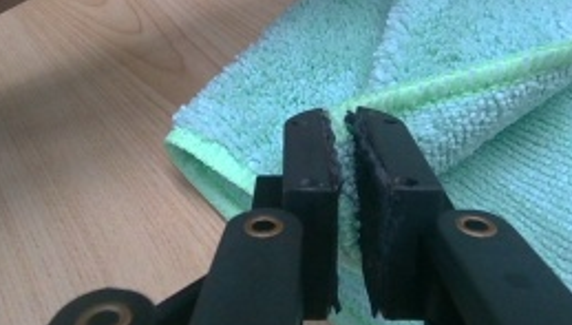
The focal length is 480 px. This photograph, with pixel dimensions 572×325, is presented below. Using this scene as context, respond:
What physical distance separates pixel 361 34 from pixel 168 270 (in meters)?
0.087

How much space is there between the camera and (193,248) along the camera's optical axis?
13.8cm

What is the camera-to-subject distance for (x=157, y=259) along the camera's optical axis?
14.2cm

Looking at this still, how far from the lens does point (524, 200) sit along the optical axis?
0.096m

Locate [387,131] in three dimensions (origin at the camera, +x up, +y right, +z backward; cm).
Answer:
(0.6, 1.9, -9.0)

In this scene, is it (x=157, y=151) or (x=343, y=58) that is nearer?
(x=343, y=58)

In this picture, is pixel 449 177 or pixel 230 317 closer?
pixel 230 317

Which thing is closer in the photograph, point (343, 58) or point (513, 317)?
point (513, 317)

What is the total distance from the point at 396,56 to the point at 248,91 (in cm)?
4.0

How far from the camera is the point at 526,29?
127mm

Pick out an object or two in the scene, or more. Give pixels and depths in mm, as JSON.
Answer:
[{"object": "cloth", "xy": [542, 67], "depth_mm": 101}]

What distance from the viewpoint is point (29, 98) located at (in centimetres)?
20.5

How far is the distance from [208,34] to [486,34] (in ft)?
0.362

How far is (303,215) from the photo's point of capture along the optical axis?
0.076 meters

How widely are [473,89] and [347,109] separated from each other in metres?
0.029

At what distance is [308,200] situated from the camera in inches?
2.97

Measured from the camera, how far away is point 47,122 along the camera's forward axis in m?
0.191

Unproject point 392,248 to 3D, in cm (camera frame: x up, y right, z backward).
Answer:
(-1.3, 1.6, -7.4)
